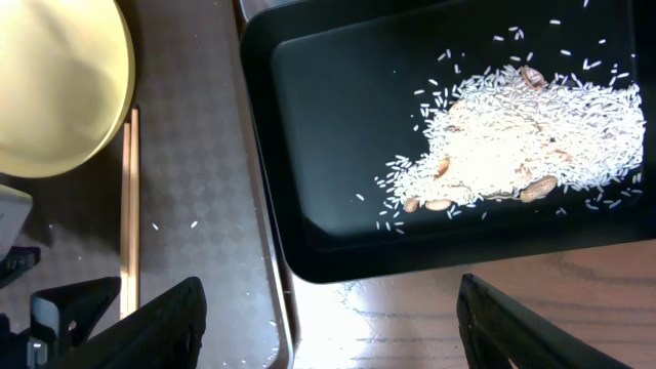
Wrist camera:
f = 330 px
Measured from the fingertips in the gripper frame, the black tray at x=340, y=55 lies 0.011 m to the right, 0.055 m up and 0.190 m forward.
